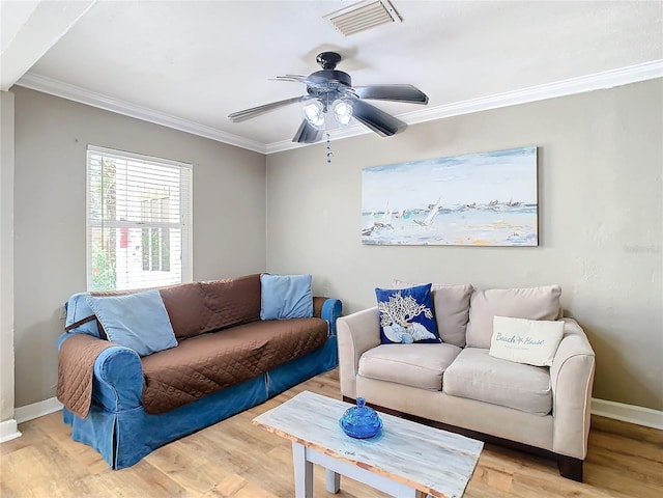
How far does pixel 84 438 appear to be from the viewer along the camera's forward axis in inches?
91.4

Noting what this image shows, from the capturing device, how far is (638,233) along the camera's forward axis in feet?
8.52

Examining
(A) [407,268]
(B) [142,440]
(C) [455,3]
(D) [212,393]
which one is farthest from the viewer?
(A) [407,268]

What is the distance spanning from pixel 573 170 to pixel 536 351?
1431 millimetres

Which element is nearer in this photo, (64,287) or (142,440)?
(142,440)

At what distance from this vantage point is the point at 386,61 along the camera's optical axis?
244 cm

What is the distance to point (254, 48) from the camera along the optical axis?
2252mm

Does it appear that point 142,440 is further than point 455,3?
Yes

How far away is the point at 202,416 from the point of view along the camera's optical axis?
99.5 inches

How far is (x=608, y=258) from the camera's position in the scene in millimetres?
2701

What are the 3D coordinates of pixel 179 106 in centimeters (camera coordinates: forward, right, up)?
(324, -132, 124)

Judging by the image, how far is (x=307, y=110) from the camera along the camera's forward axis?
2379 millimetres

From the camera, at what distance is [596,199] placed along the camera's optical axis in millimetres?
2736

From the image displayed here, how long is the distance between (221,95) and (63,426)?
8.73 ft

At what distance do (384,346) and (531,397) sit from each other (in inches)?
41.8

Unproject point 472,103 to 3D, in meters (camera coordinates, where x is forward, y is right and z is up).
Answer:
(3.17, 1.20, 1.23)

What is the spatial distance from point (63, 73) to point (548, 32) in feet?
10.3

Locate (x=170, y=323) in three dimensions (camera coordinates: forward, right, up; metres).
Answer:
(2.96, -1.28, -0.59)

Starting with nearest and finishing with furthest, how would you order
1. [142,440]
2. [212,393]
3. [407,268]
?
1. [142,440]
2. [212,393]
3. [407,268]

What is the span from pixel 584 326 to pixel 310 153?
3.08 metres

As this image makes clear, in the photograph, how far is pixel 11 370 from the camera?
97.0 inches

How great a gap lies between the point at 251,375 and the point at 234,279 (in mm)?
1193

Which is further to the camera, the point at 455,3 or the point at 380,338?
the point at 380,338
